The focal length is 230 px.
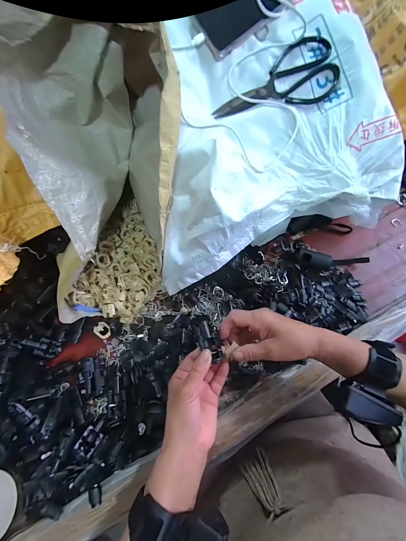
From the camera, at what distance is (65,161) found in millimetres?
282

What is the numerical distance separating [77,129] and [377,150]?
1.518ft

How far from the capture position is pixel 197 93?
1.230 feet

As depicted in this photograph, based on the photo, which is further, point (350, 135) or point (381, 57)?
point (381, 57)

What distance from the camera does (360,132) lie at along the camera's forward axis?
0.36 m

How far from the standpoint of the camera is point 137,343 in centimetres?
37.5

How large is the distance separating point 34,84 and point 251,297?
410 millimetres

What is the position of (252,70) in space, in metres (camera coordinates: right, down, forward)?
(0.080, -0.326, 0.373)

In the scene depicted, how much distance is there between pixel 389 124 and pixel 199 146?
30.9 cm

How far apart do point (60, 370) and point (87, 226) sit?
233mm

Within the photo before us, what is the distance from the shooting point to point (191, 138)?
351 millimetres

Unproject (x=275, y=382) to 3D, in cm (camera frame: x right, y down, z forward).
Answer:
(11.4, 17.4, 35.7)

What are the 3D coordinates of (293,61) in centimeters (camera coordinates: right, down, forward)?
(14.7, -34.2, 37.5)

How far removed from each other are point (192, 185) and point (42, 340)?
0.33 metres

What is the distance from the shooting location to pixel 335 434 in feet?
1.28

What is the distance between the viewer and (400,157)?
38.3cm

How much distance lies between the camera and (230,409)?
13.32 inches

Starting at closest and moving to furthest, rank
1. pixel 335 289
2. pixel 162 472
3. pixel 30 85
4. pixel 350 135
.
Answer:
pixel 162 472 → pixel 30 85 → pixel 350 135 → pixel 335 289

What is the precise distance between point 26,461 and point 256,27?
0.72m

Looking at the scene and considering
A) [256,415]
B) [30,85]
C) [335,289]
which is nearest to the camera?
[30,85]

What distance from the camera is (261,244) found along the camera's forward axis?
0.46 metres

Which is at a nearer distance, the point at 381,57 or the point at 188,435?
the point at 188,435
